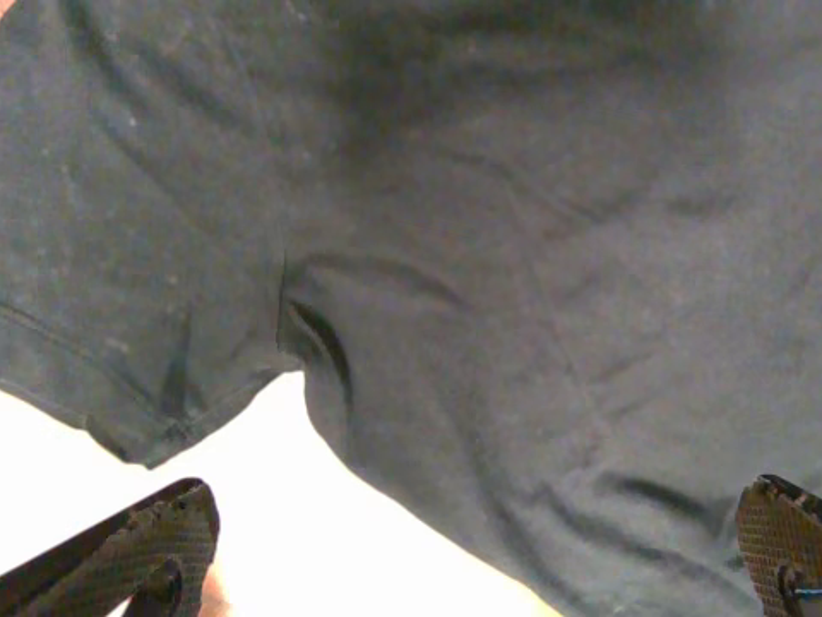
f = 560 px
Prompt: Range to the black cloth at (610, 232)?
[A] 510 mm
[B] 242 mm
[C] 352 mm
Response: B

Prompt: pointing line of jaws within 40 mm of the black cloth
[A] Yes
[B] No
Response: B

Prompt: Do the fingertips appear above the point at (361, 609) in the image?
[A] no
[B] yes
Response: B

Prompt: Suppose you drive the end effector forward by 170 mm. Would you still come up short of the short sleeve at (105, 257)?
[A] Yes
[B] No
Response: B

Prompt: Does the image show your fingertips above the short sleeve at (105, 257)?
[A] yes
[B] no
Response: B

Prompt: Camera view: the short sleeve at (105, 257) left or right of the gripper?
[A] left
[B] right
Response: A

